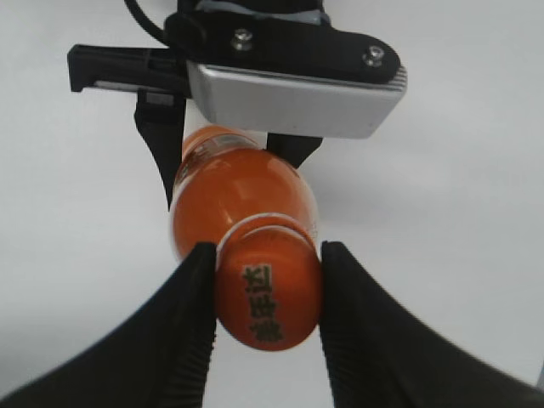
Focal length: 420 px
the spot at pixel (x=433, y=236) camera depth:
15.9 inches
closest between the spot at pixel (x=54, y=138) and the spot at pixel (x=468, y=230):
The spot at pixel (x=54, y=138)
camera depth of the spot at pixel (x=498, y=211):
16.4 inches
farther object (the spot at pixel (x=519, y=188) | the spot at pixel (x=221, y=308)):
The spot at pixel (x=519, y=188)
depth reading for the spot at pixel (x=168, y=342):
2.9 inches
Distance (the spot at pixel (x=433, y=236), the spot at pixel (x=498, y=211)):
2.9 inches
